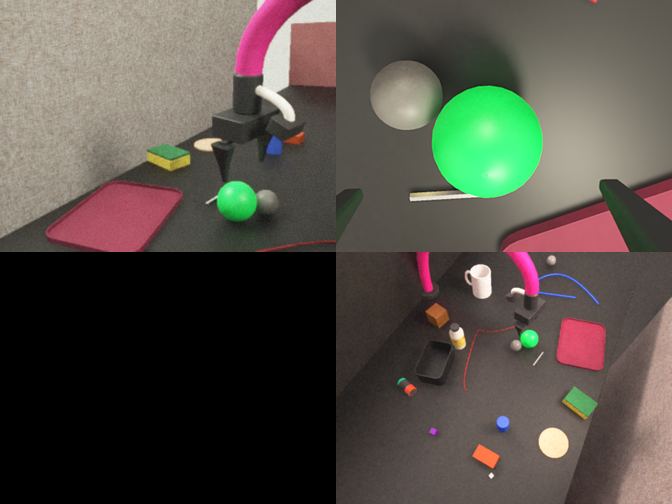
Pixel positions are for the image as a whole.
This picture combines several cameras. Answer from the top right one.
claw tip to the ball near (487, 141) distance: 31 millimetres
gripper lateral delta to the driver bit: 40 millimetres to the left
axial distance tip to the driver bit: 93 millimetres
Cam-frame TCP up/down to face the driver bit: down
